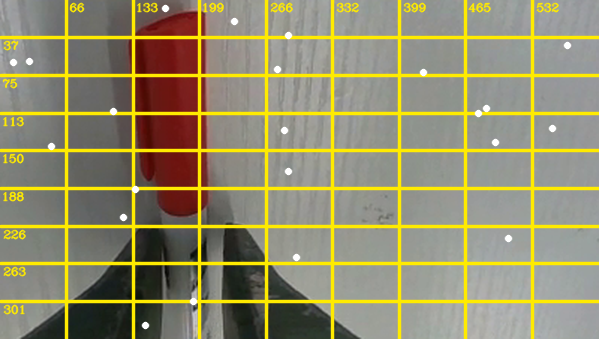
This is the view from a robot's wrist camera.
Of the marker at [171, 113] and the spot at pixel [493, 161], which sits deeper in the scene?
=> the spot at pixel [493, 161]
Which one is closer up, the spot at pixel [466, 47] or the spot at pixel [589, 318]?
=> the spot at pixel [466, 47]
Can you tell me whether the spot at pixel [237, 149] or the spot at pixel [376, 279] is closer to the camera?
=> the spot at pixel [237, 149]
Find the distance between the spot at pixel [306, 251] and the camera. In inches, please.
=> approx. 6.3 inches
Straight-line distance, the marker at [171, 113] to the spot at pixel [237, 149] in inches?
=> approx. 0.8 inches
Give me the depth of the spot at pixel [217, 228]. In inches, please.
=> approx. 5.9 inches
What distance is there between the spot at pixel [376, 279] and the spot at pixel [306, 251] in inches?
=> approx. 0.9 inches
